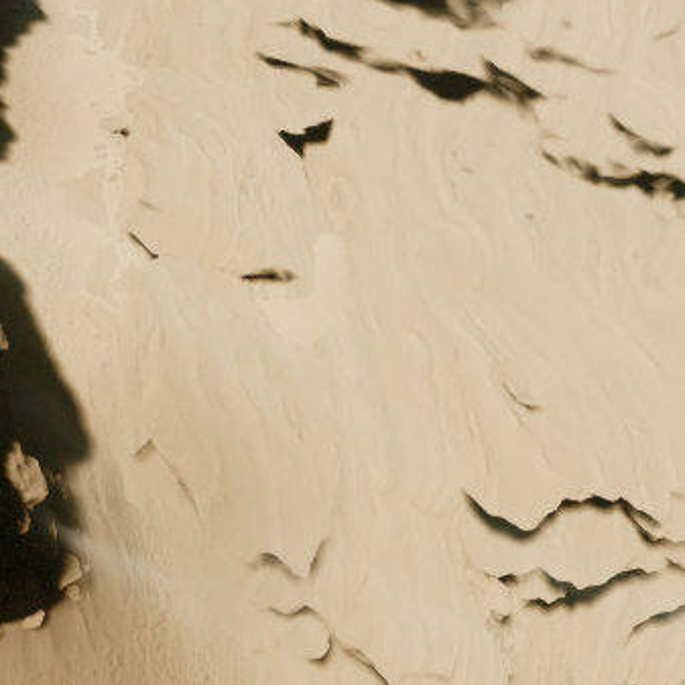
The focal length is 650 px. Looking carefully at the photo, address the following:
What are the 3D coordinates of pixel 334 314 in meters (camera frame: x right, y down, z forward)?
(-0.45, -1.49, 30.72)

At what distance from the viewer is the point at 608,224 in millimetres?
34152

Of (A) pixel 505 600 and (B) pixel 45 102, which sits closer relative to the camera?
(A) pixel 505 600

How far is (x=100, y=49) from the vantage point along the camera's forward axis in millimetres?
38432

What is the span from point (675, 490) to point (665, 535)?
203cm

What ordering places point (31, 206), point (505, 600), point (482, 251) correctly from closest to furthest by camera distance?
point (31, 206) → point (505, 600) → point (482, 251)

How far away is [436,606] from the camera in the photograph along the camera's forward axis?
28776 mm

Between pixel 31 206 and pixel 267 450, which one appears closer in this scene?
pixel 267 450

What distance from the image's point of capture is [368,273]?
32227 millimetres

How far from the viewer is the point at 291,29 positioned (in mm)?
35838

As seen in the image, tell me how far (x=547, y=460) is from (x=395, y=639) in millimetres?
9711

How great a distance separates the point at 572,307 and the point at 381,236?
9958mm

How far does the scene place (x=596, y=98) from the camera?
3285 cm

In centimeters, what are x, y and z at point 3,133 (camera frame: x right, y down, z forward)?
(-1688, -1042, 3025)

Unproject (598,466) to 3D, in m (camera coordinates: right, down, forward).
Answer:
(10.99, 5.13, 29.88)

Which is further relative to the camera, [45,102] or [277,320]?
[45,102]

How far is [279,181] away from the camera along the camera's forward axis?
105ft

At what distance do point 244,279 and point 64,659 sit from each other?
16.0m

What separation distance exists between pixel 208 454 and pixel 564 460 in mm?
15355

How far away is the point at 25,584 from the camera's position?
20902 millimetres

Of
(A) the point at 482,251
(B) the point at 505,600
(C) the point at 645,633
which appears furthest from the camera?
(C) the point at 645,633

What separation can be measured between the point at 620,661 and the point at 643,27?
31.5 m

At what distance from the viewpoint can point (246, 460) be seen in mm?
25869
